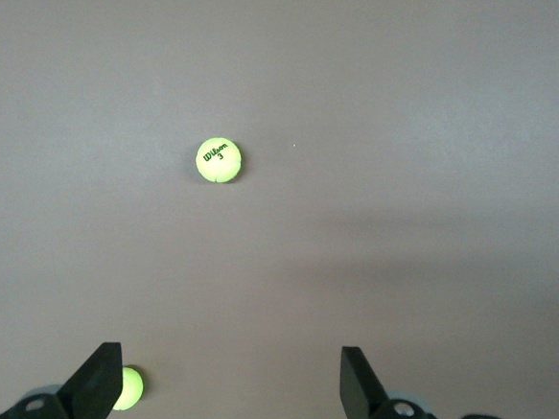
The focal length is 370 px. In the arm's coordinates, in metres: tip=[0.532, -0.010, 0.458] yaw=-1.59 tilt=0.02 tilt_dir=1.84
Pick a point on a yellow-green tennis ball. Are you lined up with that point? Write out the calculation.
Yellow-green tennis ball: at (219, 157)
Going straight down, the gripper lands at: (255, 237)
Error right in the picture ≈ -0.050 m
Error up in the picture ≈ 0.127 m
Picture right, in the arm's axes = (cos(yaw), sin(yaw)) = (cos(-1.59), sin(-1.59)) = (-0.019, -1.000)
Picture up, in the arm's axes = (-sin(yaw), cos(yaw)) = (1.000, -0.019)
Move = error right × picture right + error up × picture up = -0.050 × (-0.019, -1.000) + 0.127 × (1.000, -0.019) = (0.128, 0.048) m
Target = tip + move = (0.532, -0.010) + (0.128, 0.048) = (0.660, 0.038) m
Distance to move = √(0.128² + 0.048²) = 0.137 m
Lined up (within 0.02 m)? 0.137 ≥ 0.02, so no
